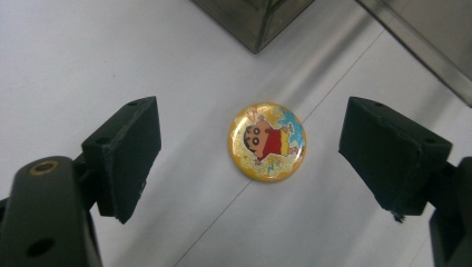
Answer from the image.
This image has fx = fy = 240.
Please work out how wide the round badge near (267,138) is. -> Probably around 1.7 in.
